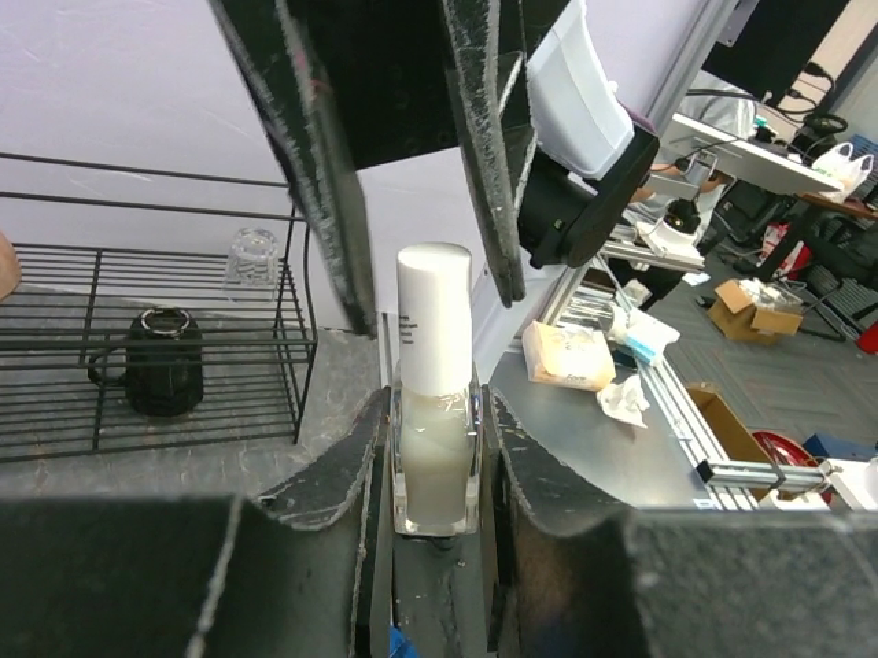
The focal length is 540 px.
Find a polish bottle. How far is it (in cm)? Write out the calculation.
Location: (436, 394)
Edges: (394, 390), (479, 390)
Apparent span = 479 - 394 = 85 px
Actual span ≈ 1.9 cm
Distance = focal length × actual span / apparent span = 540 × 1.9 / 85 = 12.1 cm
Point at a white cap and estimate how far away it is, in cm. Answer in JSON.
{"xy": [431, 267], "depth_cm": 10.6}
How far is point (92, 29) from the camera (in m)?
0.597
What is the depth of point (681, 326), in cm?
302.9
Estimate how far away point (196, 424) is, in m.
0.635
